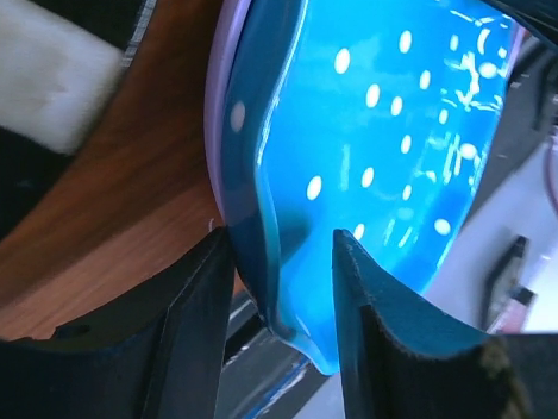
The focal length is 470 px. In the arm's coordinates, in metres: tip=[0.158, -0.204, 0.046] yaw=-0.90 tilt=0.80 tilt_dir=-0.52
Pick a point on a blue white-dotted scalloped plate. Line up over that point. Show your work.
Blue white-dotted scalloped plate: at (363, 102)
Going straight down, the gripper lands at: (213, 182)
Gap right in the image ~ 0.057 m
Gap up in the image ~ 0.021 m
Image right, in the arm's axes = (cos(yaw), sin(yaw)) = (cos(-0.90), sin(-0.90)) = (0.622, -0.783)
Image up, in the arm's axes = (-sin(yaw), cos(yaw)) = (0.783, 0.622)
Move = gap right * image right + gap up * image up = 0.057 * (0.622, -0.783) + 0.021 * (0.783, 0.622) = (0.052, -0.032) m
New position = tip + move = (0.158, -0.204) + (0.052, -0.032) = (0.210, -0.236) m
Length of the move = sqrt(0.052**2 + (-0.032)**2) = 0.061 m
Lined up to begin with (within 0.02 m)? 0.061 >= 0.02, so no
